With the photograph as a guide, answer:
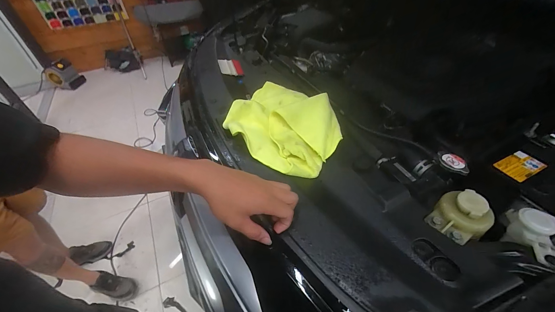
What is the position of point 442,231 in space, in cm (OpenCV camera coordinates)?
(25.1, 11.5, 36.9)

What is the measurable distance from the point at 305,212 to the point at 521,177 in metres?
0.408

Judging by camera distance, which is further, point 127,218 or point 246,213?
point 127,218

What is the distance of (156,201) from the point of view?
163.4cm

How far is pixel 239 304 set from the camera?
388mm

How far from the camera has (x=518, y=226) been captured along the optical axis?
0.362 meters

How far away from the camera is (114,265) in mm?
1367

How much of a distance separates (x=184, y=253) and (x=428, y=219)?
0.490 metres

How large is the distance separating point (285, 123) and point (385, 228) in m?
0.283

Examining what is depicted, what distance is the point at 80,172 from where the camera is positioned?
1.085 feet

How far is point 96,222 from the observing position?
1.586m

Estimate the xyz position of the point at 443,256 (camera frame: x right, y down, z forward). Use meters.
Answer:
(0.235, 0.143, 0.343)

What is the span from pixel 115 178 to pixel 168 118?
0.688 metres

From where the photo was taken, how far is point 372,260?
326mm

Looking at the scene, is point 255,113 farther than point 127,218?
No

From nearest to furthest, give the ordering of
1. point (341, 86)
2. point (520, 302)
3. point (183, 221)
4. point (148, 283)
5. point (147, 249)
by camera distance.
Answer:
point (520, 302) < point (183, 221) < point (341, 86) < point (148, 283) < point (147, 249)

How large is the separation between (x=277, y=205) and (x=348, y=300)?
0.484ft

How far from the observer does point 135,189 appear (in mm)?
349

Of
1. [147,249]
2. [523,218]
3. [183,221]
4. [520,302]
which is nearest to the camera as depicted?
[520,302]

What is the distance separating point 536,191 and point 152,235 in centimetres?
170.3

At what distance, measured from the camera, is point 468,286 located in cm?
30.3

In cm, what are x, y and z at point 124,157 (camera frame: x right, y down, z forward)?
(-21.6, 0.1, 34.3)
